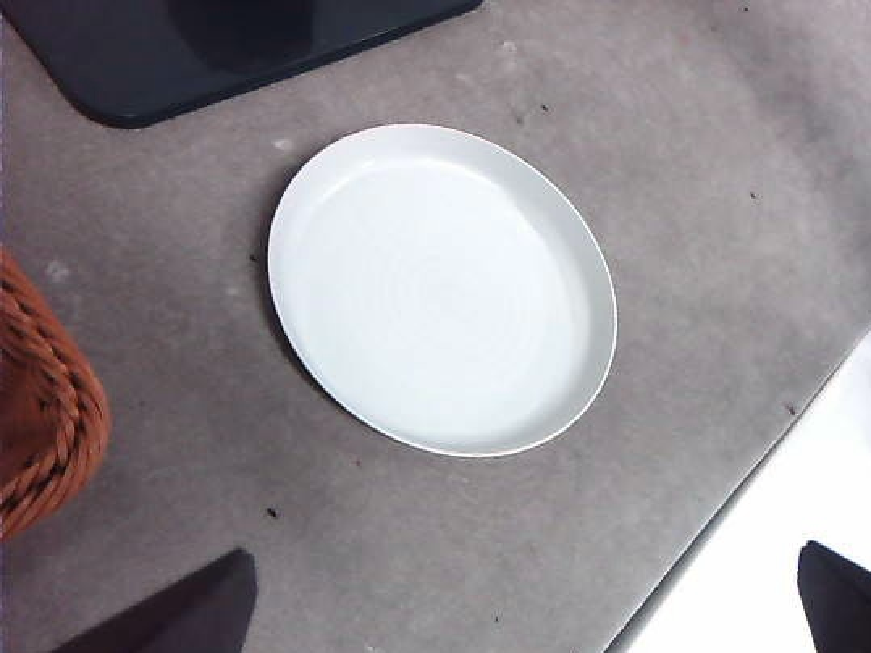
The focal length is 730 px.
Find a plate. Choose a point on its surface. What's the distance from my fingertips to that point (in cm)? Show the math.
Where the fingertips would meet: at (535, 565), depth ≈ 12.3 cm
Plate: at (440, 290), depth ≈ 38.8 cm
Ahead = object depth - fingertip depth = 38.8 - 12.3 = 26.5 cm
Right of the fingertips ≈ -4.8 cm
Down from the fingertips ≈ -8.2 cm
Distance = √(ahead² + right² + down²) = √(26.5² + (-4.8)² + (-8.2)²) = 28.2 cm
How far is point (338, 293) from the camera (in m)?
0.362
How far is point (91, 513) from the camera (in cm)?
29.0
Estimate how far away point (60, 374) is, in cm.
24.3
